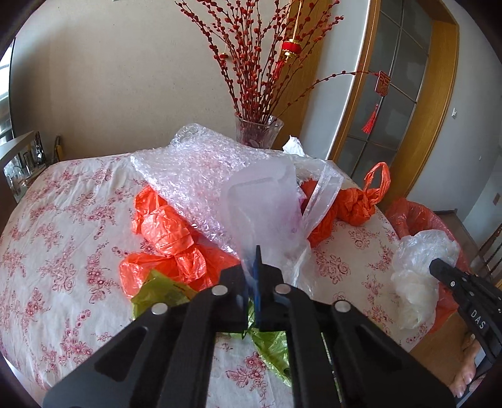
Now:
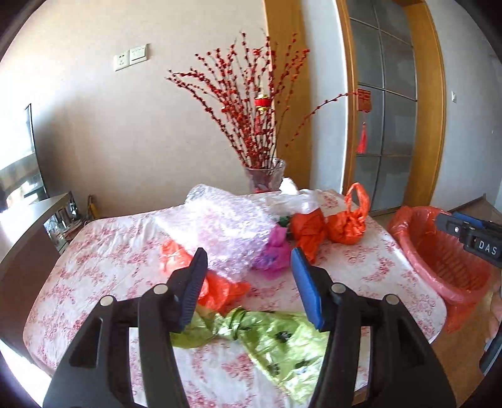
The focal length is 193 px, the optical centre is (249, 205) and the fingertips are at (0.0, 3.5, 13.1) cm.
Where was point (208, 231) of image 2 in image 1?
[208, 184]
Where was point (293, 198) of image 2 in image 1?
[307, 160]
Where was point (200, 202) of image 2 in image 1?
[194, 145]
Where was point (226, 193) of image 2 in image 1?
[229, 139]
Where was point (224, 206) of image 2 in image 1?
[230, 155]
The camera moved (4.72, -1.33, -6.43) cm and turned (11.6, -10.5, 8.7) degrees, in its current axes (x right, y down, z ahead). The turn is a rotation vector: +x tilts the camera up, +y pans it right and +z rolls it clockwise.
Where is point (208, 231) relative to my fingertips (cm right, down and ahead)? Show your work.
Same point in image 1: (208, 184)
Lens distortion: small
Without the rotation = (208, 184) rotated by (-11.6, 10.5, -8.7) degrees = (244, 227)
Disparity in x = 244 − 208 = 36 px
Pixels from centre = 244 − 249 = -5 px
Depth = (focal length × move right − pixels from centre × move ahead) / disparity = (193 × 4.72 − (-5) × (-6.43)) / 36 = (910.96 − 32.15) / 36 = 878.81 / 36 = 24.4 cm
Right of the camera ≈ -5.3 cm
Down from the camera ≈ 3.4 cm
From the fingertips = (right, down, depth) − fingertips = (-5.3, 3.4, 24.4) − (0.0, 3.5, 13.1) = (-5.3, -0.1, 11.3) cm
Is that point where the fingertips would close? no
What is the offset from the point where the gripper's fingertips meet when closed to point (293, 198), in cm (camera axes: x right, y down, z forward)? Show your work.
Same point in image 1: (307, 160)
Lens distortion: small
Without the rotation = (307, 160) rotated by (-11.6, 10.5, -8.7) degrees = (341, 187)
Disparity in x = 341 − 293 = 48 px
Pixels from centre = 341 − 249 = 92 px
Depth = (focal length × move right − pixels from centre × move ahead) / disparity = (193 × 4.72 − 92 × (-6.43)) / 48 = (910.96 − (-591.56)) / 48 = 1502.52 / 48 = 31.3 cm
Right of the camera = (x − centre x) × depth / focal length = (293 − 249) × 31.3 / 193 = 7.1 cm
Down from the camera = (y − centre y) × depth / focal length = (198 − 205) × 31.3 / 193 = -1.1 cm
From the fingertips = (right, down, depth) − fingertips = (7.1, -1.1, 31.3) − (0.0, 3.5, 13.1) = (7.1, -4.6, 18.2) cm
Is that point where the fingertips would close? no
